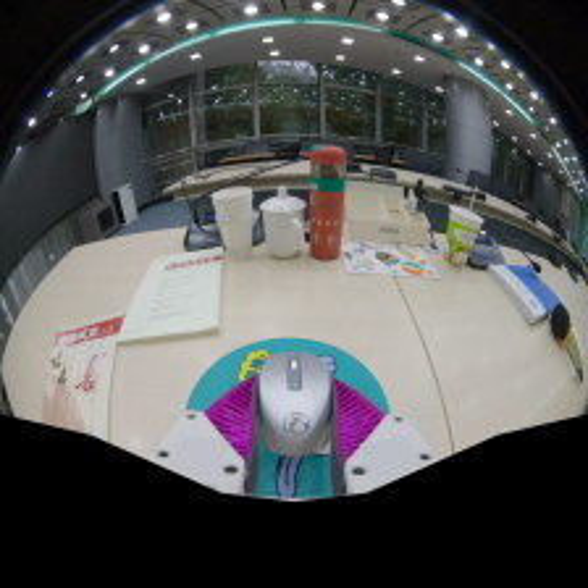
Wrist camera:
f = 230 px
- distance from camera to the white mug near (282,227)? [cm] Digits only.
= 41.2
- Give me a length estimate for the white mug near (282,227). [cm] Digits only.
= 14.1
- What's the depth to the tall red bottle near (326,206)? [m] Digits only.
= 0.391
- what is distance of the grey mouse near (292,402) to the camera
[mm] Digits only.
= 130
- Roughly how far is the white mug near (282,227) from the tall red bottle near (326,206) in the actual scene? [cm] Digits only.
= 9.1
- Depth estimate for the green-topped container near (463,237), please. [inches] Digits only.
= 14.9
